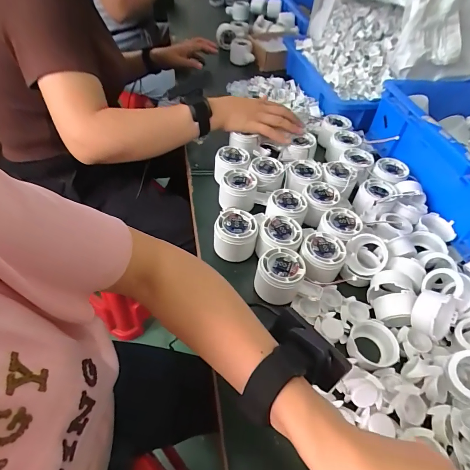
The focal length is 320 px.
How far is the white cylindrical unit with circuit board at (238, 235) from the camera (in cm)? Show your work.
Edge pixels: (234, 208), (234, 262)
True size ~ 7.6 cm
Size in pixels = 262 - 208 = 54 px
Depth = focal length * true size / size in pixels = 320 * 7.6 / 54 = 45.0 cm
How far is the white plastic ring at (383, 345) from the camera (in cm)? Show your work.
Edge pixels: (346, 345), (399, 345)
True size ~ 6.2 cm
Size in pixels = 399 - 346 = 53 px
Depth = focal length * true size / size in pixels = 320 * 6.2 / 53 = 37.4 cm
